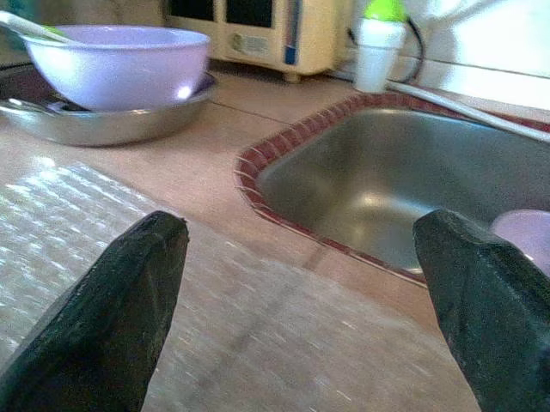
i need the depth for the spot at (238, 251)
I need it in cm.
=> 17.0 cm
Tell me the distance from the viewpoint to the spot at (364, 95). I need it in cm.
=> 44.0 cm
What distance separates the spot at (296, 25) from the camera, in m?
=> 0.396 m
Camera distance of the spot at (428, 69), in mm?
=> 489 mm
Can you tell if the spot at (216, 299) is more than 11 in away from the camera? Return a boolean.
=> false
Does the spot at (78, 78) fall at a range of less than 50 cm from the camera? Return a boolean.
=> true
